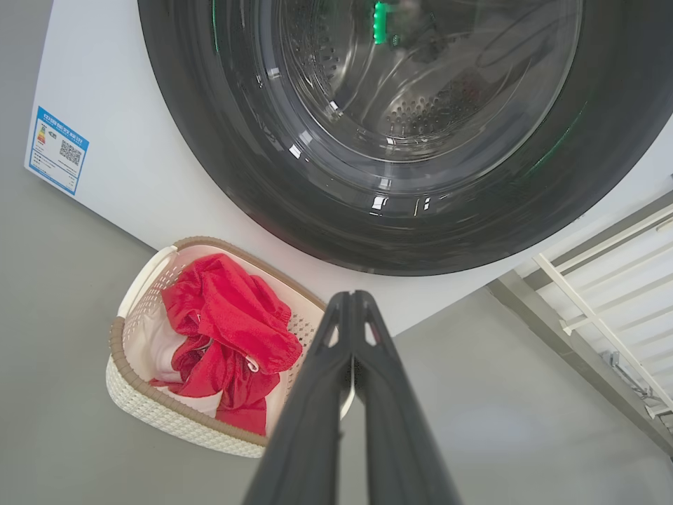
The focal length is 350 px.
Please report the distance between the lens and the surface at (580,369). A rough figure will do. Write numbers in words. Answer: Fifty-eight inches
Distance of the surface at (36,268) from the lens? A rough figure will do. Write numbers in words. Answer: Seventeen inches
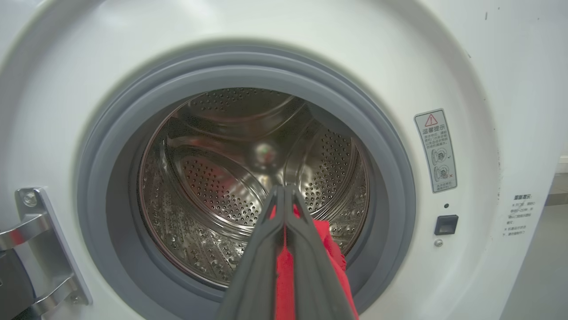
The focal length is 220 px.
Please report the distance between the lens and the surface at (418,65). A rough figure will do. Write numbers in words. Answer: Six inches
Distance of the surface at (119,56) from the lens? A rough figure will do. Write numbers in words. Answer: Six inches
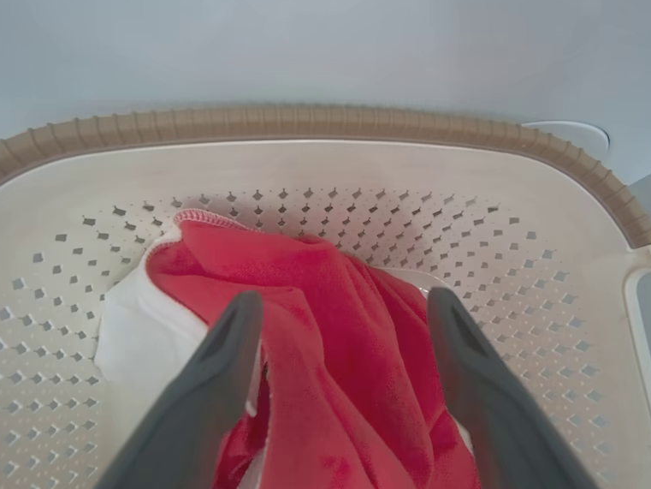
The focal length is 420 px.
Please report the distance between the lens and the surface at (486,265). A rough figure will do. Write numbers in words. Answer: Eight inches
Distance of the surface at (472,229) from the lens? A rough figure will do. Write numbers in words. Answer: Eight inches
